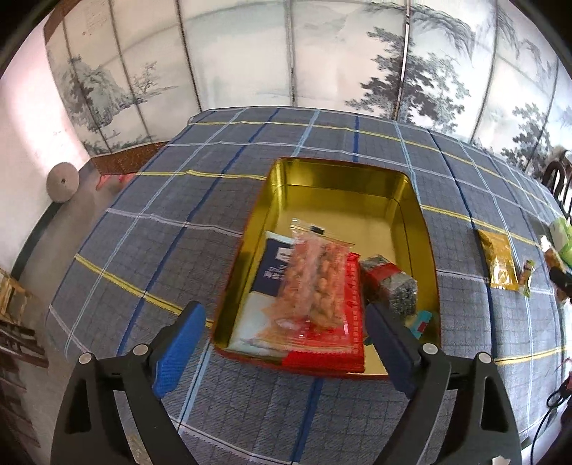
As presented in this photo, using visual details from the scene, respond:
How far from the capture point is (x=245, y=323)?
0.16 meters

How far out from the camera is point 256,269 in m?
0.19

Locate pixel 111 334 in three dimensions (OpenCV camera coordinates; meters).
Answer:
(-0.207, 0.109, 0.184)

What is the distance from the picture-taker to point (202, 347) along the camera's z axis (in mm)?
183

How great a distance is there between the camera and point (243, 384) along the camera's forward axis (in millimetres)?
162

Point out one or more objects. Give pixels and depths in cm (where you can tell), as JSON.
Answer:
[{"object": "small green snack stick", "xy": [526, 277]}, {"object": "navy-and-white packet", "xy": [272, 272], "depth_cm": 18.7}, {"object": "yellow packet", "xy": [499, 261]}, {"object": "red packet", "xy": [340, 343], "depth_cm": 12.9}, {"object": "dark speckled packet", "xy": [393, 286], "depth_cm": 14.9}]

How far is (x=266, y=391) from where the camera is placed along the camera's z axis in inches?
6.23

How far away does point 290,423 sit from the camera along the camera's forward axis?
0.455ft

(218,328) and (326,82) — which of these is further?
(326,82)

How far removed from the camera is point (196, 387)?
0.16 meters

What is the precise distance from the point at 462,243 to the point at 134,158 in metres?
1.92

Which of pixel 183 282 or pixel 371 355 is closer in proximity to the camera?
pixel 371 355

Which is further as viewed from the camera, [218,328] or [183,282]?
[183,282]

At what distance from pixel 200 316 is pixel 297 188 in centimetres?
23.8

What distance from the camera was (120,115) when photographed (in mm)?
1006

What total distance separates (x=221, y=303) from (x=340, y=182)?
217 mm

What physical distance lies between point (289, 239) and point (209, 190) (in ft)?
0.58

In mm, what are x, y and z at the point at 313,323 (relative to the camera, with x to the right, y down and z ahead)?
(18, 51, 133)
